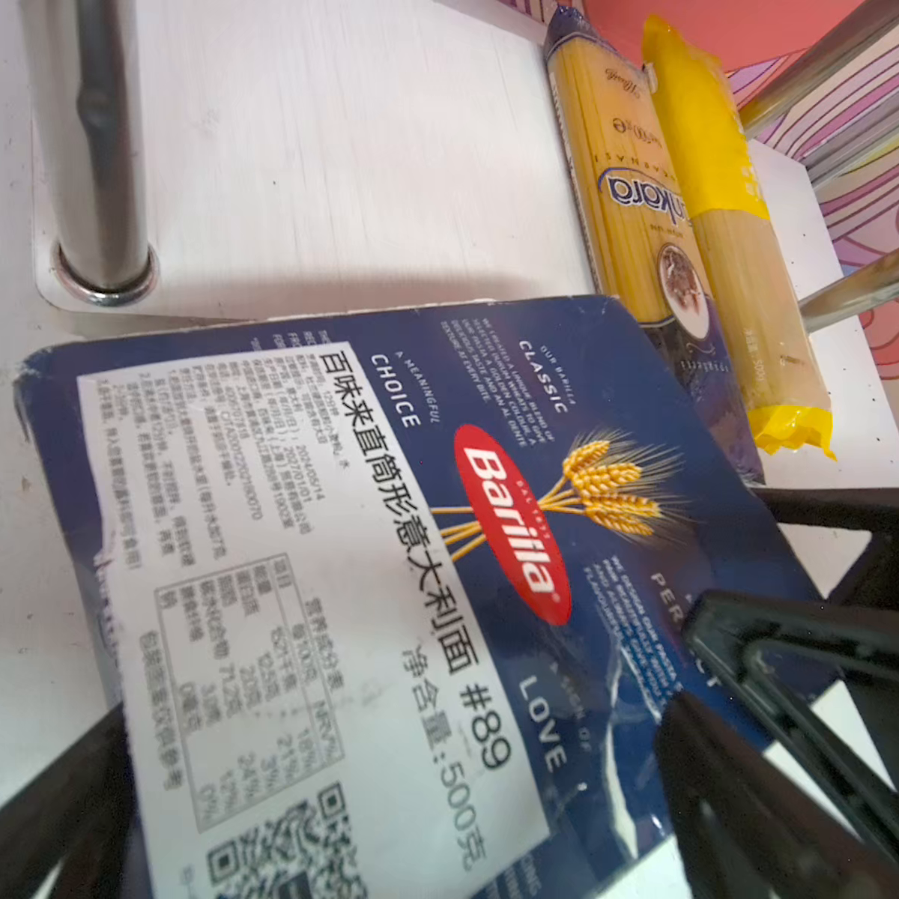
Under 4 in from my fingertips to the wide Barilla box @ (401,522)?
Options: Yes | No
Yes
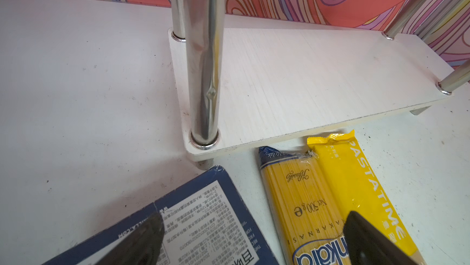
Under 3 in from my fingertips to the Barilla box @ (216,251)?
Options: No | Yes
Yes
